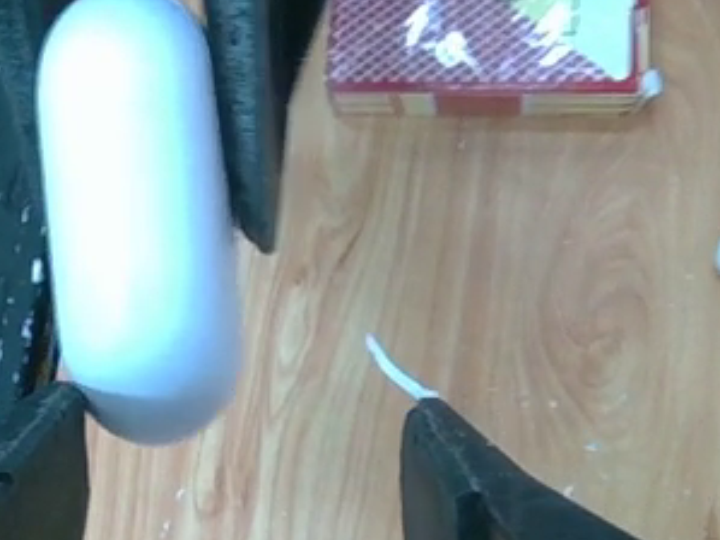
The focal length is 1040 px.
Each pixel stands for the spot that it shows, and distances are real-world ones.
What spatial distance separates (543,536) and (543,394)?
0.216 metres

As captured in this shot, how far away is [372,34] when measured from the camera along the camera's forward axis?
1.007ft

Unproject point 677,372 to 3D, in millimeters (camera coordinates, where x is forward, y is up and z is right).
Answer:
(300, -29, 90)

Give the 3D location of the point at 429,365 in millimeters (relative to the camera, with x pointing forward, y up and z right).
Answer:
(309, -28, 20)

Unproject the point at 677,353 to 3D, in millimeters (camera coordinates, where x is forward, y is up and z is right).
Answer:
(301, -24, 90)

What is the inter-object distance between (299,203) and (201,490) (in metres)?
0.093

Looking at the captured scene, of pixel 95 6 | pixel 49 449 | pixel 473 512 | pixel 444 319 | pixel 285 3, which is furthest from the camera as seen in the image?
pixel 444 319

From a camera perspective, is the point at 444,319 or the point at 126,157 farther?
the point at 444,319

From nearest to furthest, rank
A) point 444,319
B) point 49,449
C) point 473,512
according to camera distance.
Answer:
point 473,512 < point 49,449 < point 444,319

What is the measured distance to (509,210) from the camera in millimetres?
314

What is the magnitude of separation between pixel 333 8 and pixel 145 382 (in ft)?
0.652

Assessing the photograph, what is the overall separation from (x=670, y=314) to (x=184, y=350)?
0.201 meters

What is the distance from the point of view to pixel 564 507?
101 millimetres

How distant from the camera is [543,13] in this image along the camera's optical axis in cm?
30.1

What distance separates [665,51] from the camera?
1.036 ft

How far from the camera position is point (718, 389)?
0.298 metres

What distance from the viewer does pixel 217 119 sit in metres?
0.151

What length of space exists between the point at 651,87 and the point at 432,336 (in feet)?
0.308

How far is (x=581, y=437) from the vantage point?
0.300 meters

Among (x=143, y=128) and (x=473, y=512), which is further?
(x=143, y=128)

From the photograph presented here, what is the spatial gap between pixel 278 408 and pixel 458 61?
0.116 meters

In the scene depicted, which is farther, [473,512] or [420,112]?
[420,112]

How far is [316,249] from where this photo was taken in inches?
12.59
